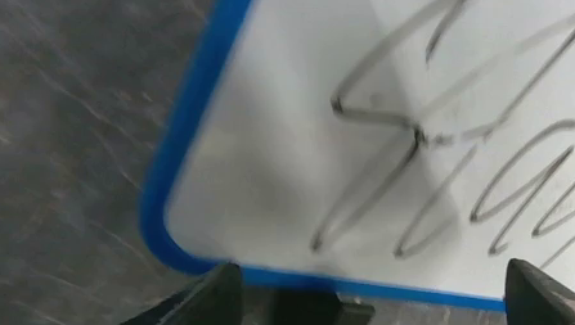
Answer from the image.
Report the depth value at the spot at pixel (71, 222). (Unit: cm)
Answer:
16.0 cm
Is the spot at pixel (12, 70) nearer to the camera than the spot at pixel (319, 112), or the other way round?
Answer:
the spot at pixel (319, 112)
In terms of depth, which comes first from the camera: the spot at pixel (511, 248) or the spot at pixel (232, 266)?
Answer:
the spot at pixel (232, 266)
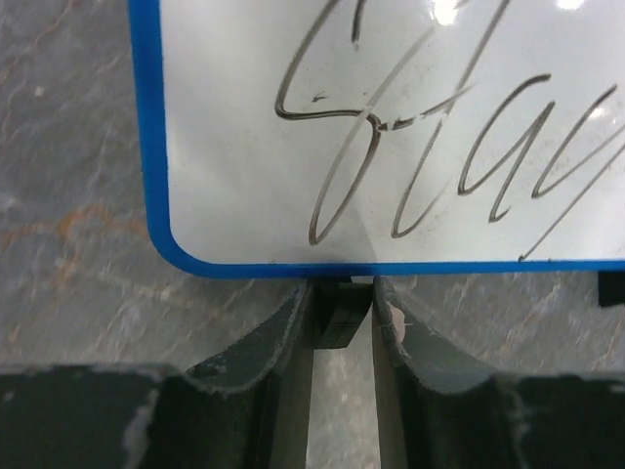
Report the depth value at the spot at pixel (150, 87). (Unit: cm)
Answer:
9.8 cm
Is the spot at pixel (533, 37) nearer to the camera than the spot at pixel (507, 198), or the other way round?
Answer:
the spot at pixel (533, 37)
In terms of depth, which comes first from the camera: the spot at pixel (616, 307) or the spot at pixel (14, 47)?
Answer:
the spot at pixel (14, 47)
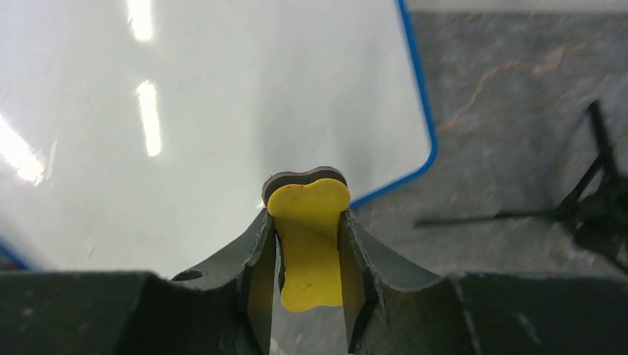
Report the depth value at the spot at pixel (335, 240). (Unit: cm)
Answer:
13.6 cm
Is the spot at pixel (256, 184) nearer to the camera than the spot at pixel (254, 302), or the other way round?
Answer:
the spot at pixel (254, 302)
In terms of depth, which comes first from the camera: the spot at pixel (449, 174) or the spot at pixel (244, 271)?
Answer:
the spot at pixel (244, 271)
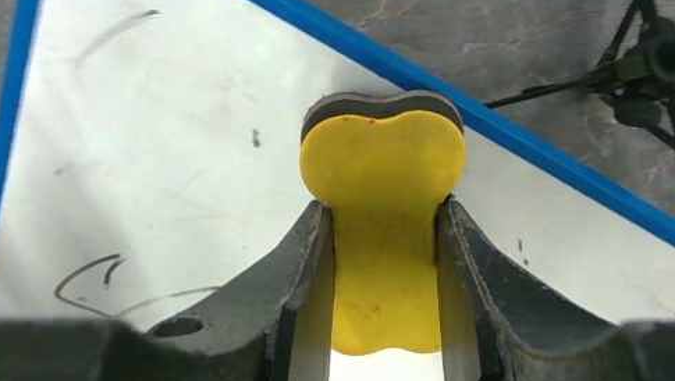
Report the depth value at the spot at pixel (434, 348). (Unit: cm)
Answer:
14.9 cm
Is the spot at pixel (631, 248) nearer to the camera than the spot at pixel (405, 189), or the other way round?
Answer:
the spot at pixel (405, 189)
In terms of depth, which comes first from the camera: the spot at pixel (550, 43) or the spot at pixel (164, 3)?
Answer:
the spot at pixel (164, 3)
